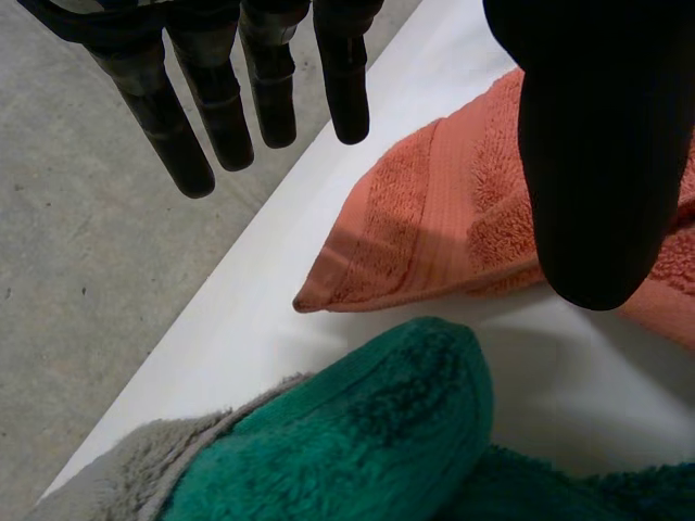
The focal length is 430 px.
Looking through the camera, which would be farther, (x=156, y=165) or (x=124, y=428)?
(x=156, y=165)

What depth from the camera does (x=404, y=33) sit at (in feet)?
2.174

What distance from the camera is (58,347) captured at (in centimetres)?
45.2

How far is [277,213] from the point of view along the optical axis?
1.627ft

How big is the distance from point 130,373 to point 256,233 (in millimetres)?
218

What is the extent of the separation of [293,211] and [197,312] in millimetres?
155

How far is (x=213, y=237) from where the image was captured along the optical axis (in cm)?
54.4

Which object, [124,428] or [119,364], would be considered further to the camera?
[119,364]

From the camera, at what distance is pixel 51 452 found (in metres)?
0.449

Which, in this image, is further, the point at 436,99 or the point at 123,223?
the point at 123,223

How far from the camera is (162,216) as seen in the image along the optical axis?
1.675ft

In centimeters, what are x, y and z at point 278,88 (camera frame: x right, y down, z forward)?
(-2.4, -6.1, 14.7)

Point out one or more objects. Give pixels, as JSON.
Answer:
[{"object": "orange towel", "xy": [434, 228]}, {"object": "green towel", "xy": [358, 434]}]

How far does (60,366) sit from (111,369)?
4.9cm

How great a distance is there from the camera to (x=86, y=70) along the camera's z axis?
1.530 ft

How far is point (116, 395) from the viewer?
0.482m

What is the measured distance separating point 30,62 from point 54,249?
0.640 ft

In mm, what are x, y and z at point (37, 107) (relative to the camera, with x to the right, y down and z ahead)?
(-326, -164, 442)
